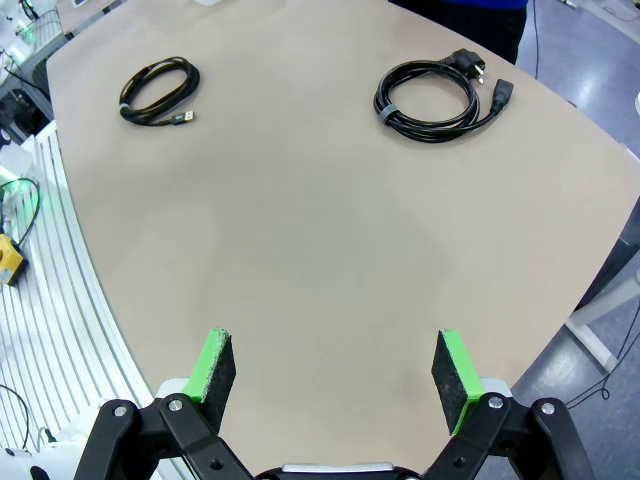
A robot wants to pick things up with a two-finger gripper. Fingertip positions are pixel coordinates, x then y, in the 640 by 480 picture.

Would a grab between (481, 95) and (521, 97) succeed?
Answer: Yes

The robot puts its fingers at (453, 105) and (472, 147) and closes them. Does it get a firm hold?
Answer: Yes

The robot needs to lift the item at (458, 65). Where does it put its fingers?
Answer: [[455, 110], [475, 141]]

